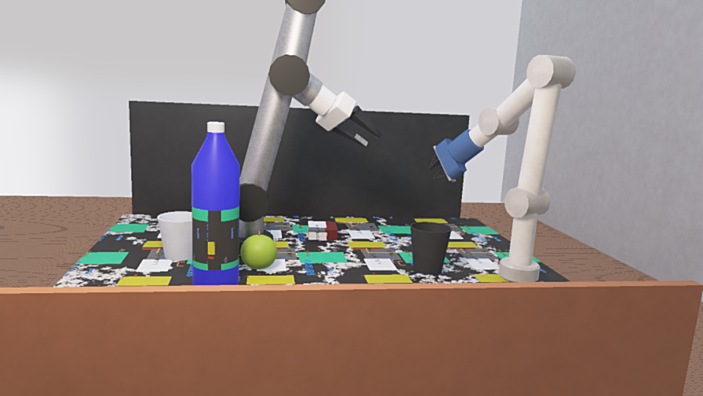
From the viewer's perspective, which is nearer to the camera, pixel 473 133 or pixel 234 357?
pixel 234 357

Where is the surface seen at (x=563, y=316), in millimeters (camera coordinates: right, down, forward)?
(317, 177, 828)

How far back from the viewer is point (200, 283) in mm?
1048

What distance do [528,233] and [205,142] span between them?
0.677 m

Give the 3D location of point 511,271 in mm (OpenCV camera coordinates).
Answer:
(337, 155, 1169)

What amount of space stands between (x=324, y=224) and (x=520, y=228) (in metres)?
0.517

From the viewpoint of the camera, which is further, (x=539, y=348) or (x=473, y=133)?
(x=473, y=133)

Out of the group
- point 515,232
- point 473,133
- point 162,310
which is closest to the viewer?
point 162,310

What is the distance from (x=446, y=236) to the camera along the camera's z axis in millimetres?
1176

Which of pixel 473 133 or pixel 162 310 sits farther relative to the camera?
pixel 473 133

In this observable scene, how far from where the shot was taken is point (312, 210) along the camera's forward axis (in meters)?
1.804

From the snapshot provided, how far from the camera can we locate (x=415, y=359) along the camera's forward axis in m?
0.804

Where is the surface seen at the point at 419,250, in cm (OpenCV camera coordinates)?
(14.5, 11.2, 118.5)

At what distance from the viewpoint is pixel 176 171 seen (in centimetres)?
170.9

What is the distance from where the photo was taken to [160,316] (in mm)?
729

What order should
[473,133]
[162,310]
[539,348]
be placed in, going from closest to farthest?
[162,310]
[539,348]
[473,133]

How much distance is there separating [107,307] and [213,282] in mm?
332

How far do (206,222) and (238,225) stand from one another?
2.53 inches

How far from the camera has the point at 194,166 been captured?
1.010 meters

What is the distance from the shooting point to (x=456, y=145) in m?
1.336

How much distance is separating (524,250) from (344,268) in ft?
1.264

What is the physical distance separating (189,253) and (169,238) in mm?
56

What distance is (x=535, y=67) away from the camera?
3.567ft
